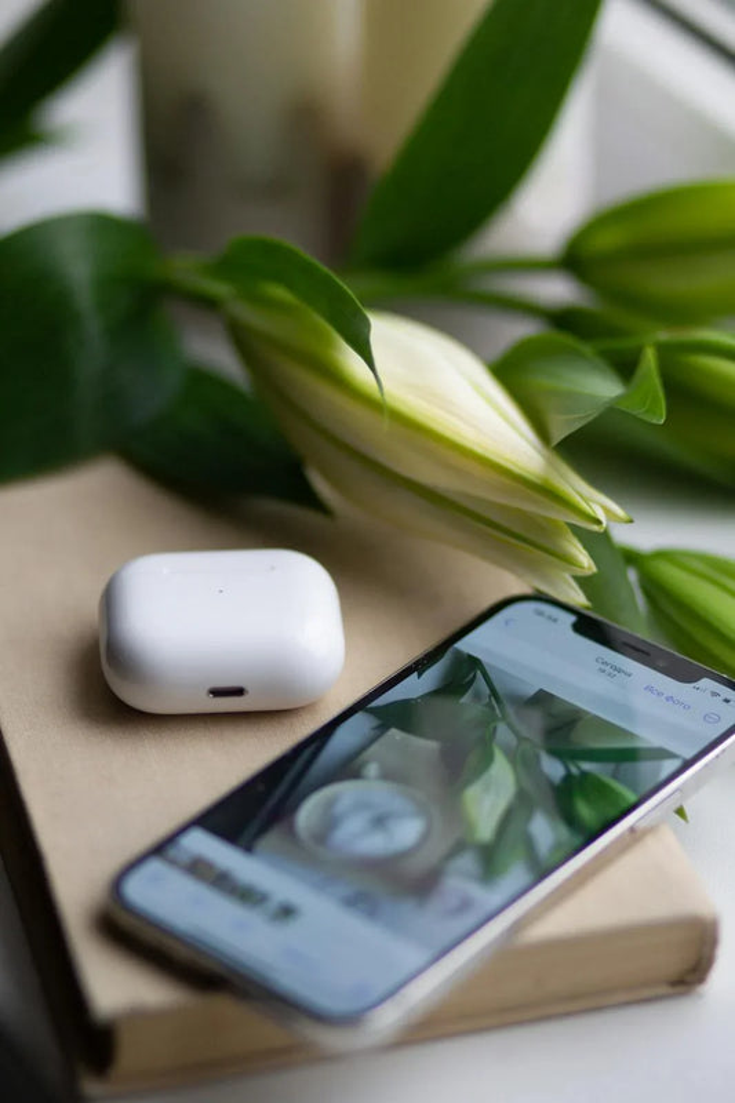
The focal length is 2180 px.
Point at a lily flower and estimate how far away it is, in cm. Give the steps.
Position in the image: (422, 440)
Edge pixels: (229, 310), (593, 564)
Apparent size = sqrt((593 - 229)^2 + (564 - 310)^2) = 444 px
Physical size: about 11.6 cm
Distance = focal length * physical size / apparent size = 2180 * 11.6 / 444 = 57.0 cm
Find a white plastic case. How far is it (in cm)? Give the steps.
Position in the image: (221, 632)
Edge pixels: (99, 634), (342, 629)
Apparent size = sqrt((342 - 99)^2 + (634 - 629)^2) = 243 px
Physical size: about 5.8 cm
Distance = focal length * physical size / apparent size = 2180 * 5.8 / 243 = 52.0 cm
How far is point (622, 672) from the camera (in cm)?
54.0
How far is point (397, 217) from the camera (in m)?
0.682
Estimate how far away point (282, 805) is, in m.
0.495
